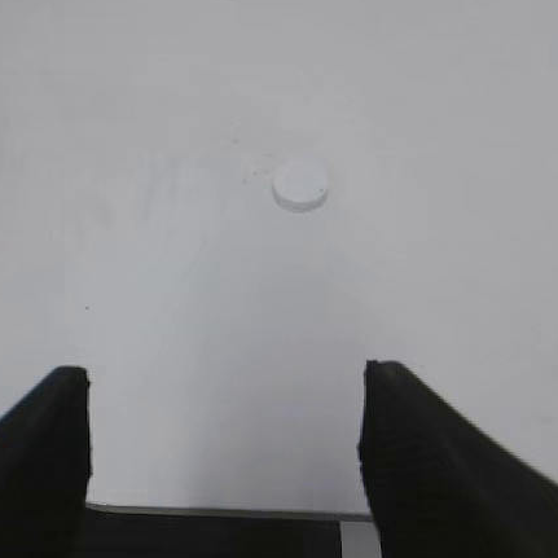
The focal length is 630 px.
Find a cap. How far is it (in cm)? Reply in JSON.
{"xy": [302, 185], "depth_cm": 45.1}
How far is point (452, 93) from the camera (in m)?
0.511
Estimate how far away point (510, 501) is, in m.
0.075
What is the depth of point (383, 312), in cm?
39.7
